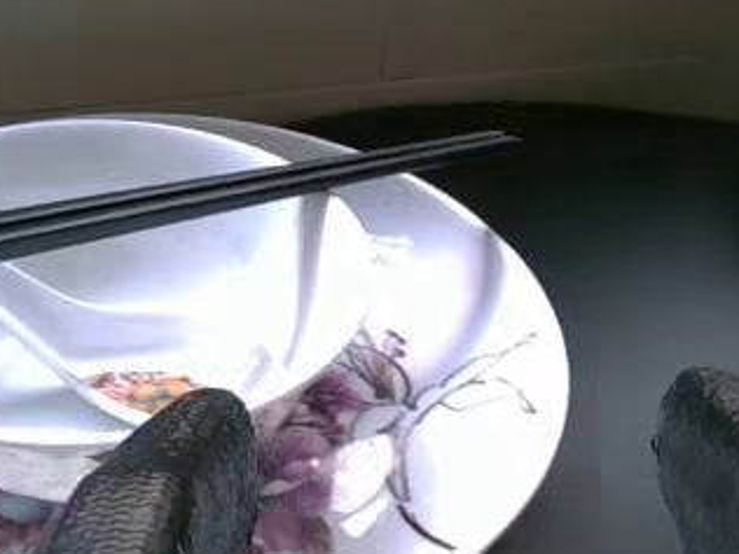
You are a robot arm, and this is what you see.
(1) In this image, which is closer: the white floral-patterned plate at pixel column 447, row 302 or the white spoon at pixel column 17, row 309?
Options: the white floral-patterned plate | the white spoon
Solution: the white spoon
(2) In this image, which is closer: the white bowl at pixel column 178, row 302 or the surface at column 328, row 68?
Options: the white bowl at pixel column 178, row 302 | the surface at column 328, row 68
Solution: the white bowl at pixel column 178, row 302
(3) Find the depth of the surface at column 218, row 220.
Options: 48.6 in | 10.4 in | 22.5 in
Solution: 10.4 in
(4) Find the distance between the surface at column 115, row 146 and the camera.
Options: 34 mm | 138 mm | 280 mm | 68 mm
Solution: 280 mm
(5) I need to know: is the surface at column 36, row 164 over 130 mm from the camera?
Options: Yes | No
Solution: Yes
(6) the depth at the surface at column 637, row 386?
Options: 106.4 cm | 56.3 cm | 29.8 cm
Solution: 29.8 cm
